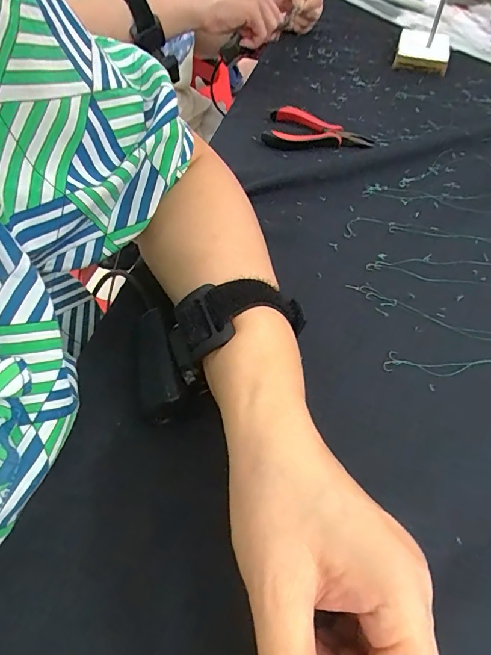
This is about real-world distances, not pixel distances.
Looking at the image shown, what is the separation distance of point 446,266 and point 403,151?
155mm

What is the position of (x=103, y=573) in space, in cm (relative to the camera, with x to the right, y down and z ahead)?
(-7.6, 13.1, 22.0)

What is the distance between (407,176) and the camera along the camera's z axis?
0.413 meters

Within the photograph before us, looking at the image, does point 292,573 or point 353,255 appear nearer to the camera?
point 292,573

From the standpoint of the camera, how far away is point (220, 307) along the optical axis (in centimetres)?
21.5

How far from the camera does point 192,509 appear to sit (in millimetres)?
239

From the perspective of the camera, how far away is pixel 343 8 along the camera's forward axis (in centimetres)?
73.4

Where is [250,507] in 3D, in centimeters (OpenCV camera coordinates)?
(0.2, 7.1, 16.2)

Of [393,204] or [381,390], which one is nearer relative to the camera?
[381,390]

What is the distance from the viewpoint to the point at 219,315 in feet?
0.698

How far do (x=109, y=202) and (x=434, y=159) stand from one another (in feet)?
1.130

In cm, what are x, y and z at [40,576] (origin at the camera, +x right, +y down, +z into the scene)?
(-10.6, 12.9, 21.3)

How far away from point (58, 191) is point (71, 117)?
38 millimetres

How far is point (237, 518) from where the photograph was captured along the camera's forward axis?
166 millimetres

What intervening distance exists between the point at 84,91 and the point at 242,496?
20.8 centimetres

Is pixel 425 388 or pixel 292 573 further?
pixel 425 388

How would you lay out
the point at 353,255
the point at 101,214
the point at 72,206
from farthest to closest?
the point at 353,255
the point at 101,214
the point at 72,206

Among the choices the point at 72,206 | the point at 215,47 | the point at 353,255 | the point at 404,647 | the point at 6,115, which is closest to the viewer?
the point at 404,647

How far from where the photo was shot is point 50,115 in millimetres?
200

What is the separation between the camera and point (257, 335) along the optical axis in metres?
0.209

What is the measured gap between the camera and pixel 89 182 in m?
0.220

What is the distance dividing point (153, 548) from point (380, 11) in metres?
0.850

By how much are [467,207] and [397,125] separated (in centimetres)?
14.5
